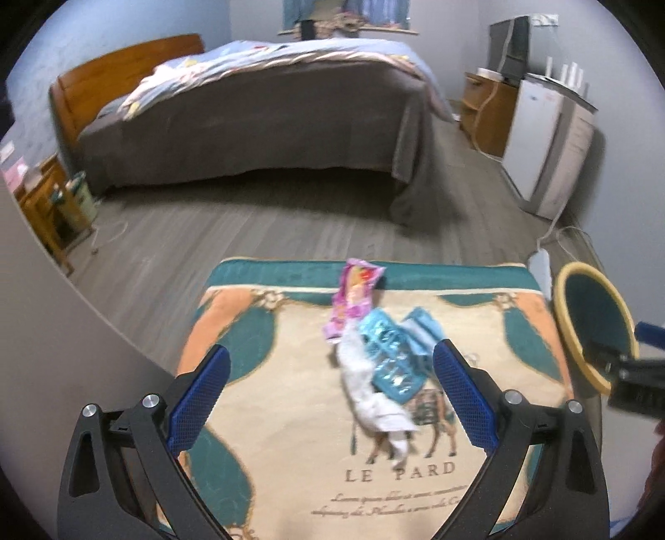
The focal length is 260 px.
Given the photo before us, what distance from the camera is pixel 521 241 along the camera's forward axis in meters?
0.73

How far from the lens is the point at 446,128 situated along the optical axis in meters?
1.53

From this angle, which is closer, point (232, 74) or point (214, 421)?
point (214, 421)

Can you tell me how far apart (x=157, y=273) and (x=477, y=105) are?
1800 millimetres

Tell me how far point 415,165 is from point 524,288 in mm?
488

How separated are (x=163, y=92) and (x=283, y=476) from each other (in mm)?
1177

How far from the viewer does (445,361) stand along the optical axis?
9.5cm

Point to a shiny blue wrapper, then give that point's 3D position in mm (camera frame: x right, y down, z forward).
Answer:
[391, 359], at (61, 89, 252)

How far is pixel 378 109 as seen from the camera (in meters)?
0.58

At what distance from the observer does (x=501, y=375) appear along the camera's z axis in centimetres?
23.8

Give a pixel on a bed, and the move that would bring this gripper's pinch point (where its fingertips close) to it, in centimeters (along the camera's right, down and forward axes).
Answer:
[258, 108], offset (-23.4, -55.4, 52.5)

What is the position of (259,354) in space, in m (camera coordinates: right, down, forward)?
(-0.084, 0.091, 0.274)

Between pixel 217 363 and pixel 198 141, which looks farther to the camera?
pixel 198 141

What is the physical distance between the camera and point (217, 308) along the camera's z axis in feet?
1.01

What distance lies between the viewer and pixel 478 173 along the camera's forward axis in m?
1.05

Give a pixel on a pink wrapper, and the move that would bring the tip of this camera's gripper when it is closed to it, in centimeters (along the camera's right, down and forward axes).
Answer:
(354, 299), offset (2.5, -0.5, 16.6)

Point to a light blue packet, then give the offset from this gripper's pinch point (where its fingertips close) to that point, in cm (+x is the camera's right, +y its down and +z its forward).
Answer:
[424,328], offset (9.6, 2.2, 12.1)

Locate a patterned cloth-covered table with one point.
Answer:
[291,416]

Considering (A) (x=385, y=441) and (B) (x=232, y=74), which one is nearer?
(A) (x=385, y=441)

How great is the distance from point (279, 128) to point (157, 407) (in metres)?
0.81

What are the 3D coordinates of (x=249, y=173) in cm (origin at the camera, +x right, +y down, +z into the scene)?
(-36.7, -43.9, 101.8)

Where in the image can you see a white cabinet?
[545,141]

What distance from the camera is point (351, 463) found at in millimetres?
197
